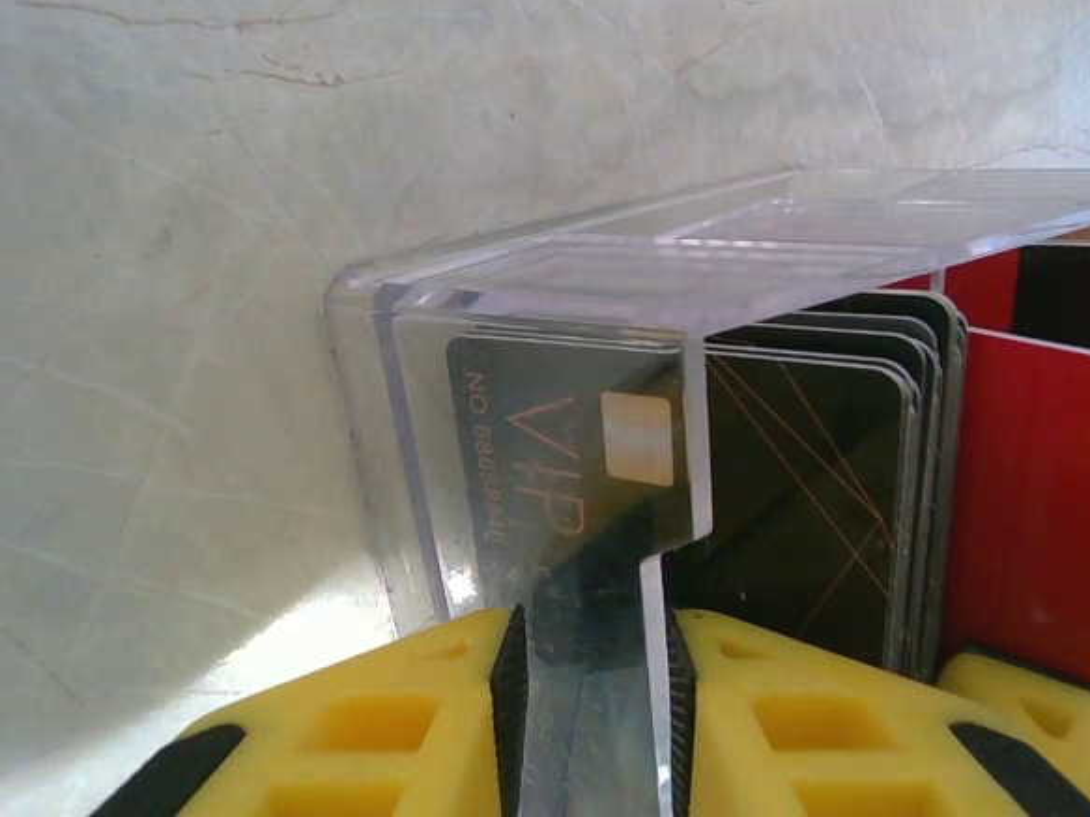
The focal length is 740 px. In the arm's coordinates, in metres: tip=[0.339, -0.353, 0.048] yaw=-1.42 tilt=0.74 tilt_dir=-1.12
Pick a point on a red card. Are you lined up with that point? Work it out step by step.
Red card: at (1057, 415)
Going straight down, the gripper lands at: (593, 648)
Offset right in the picture ≈ 0.035 m
Offset up in the picture ≈ 0.033 m
Picture right, in the arm's axes = (cos(yaw), sin(yaw)) = (cos(-1.42), sin(-1.42)) = (0.150, -0.989)
Picture up, in the arm's axes = (-sin(yaw), cos(yaw)) = (0.989, 0.150)
Move = offset right × picture right + offset up × picture up = 0.035 × (0.150, -0.989) + 0.033 × (0.989, 0.150) = (0.038, -0.030) m
Goal = tip + move = (0.339, -0.353) + (0.038, -0.030) = (0.377, -0.383) m
Distance to move = √(0.038² + (-0.030)²) = 0.048 m
Lined up (within 0.02 m)? 0.048 ≥ 0.02, so no
